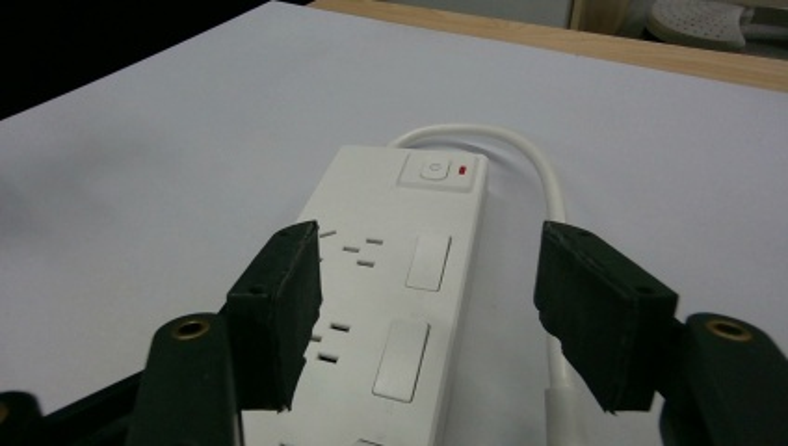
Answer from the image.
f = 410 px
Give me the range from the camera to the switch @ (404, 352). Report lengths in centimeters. 14
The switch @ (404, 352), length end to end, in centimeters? 3
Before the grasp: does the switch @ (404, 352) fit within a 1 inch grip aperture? Yes
